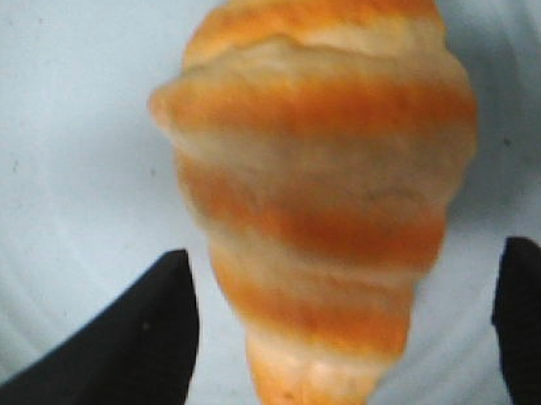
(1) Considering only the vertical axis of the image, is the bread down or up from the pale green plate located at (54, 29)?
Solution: down
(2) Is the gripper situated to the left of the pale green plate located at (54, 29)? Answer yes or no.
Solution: No
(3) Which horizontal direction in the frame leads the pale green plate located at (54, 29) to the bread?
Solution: right
